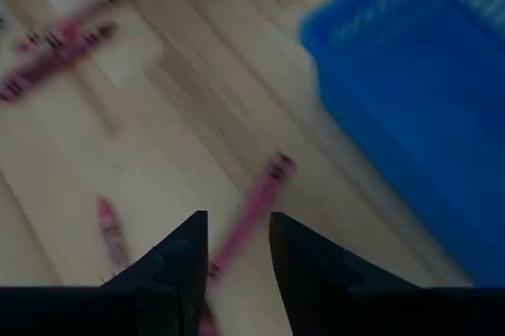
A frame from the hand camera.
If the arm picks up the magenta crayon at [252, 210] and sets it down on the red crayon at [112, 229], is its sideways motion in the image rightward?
no

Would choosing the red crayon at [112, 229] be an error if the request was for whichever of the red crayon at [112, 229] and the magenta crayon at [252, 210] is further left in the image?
no

